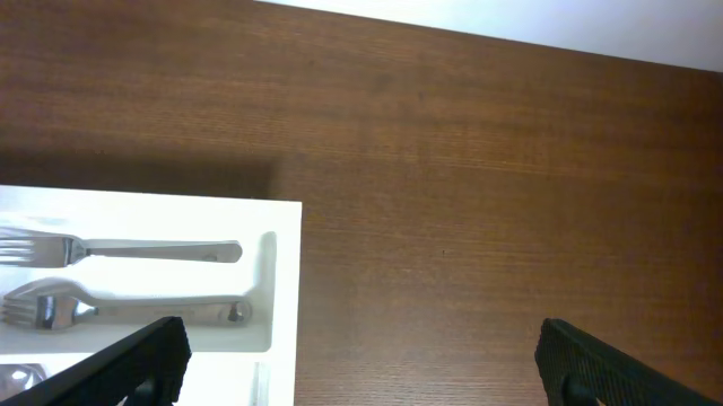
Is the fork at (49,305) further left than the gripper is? yes
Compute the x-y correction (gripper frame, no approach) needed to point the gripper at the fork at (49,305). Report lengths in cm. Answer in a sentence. Aligning the claw with the fork at (49,305) in the gripper's frame takes 24.9 cm to the left and 12.5 cm down.
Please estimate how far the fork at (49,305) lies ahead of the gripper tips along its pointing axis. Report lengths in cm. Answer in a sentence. Depth-wise, along the approach, the fork at (49,305) lies in front of the fingers by 15.7 cm.
